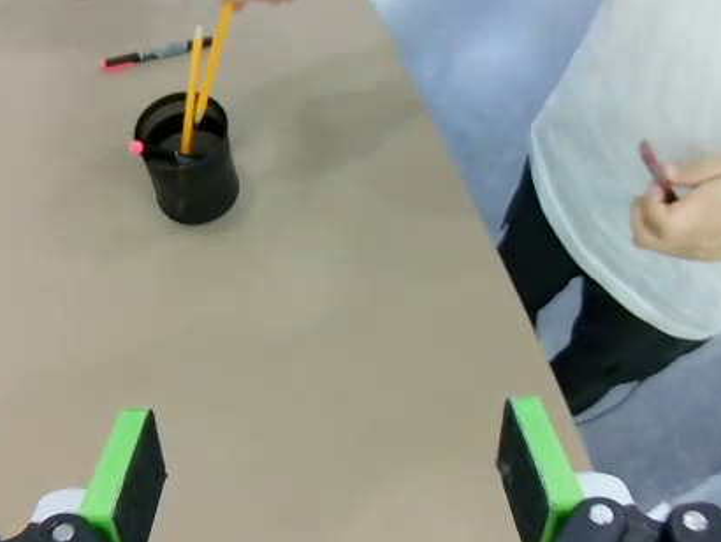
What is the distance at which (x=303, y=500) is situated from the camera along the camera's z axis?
49.2cm

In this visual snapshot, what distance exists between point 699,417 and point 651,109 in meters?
1.272

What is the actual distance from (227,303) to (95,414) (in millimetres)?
153

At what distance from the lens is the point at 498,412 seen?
21.00 inches

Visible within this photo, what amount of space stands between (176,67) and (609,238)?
51.6cm

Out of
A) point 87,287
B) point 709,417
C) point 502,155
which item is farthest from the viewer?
point 502,155

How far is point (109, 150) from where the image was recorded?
618 millimetres

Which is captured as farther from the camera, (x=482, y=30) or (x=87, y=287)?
(x=482, y=30)

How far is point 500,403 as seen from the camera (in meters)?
0.536

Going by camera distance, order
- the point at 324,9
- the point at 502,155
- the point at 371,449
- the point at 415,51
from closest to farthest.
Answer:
the point at 371,449 → the point at 324,9 → the point at 502,155 → the point at 415,51

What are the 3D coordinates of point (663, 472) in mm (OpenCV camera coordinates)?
(760, 507, 1424)

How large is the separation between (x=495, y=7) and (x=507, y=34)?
0.138 meters

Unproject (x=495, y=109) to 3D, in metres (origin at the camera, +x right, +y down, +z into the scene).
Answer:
(0.417, -0.489, 1.894)

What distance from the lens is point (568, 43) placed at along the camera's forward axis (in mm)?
2054

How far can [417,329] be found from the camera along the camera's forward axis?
0.560 meters

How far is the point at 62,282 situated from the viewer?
0.553m

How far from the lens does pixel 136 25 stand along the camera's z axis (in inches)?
27.39

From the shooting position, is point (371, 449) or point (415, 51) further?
point (415, 51)

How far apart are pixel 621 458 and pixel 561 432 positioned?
107.6 cm

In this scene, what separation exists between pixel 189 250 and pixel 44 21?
39.5cm

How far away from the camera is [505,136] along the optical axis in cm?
185.2

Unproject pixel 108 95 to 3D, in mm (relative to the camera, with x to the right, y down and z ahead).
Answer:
(-278, -192, 649)

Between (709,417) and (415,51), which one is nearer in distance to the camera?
(709,417)
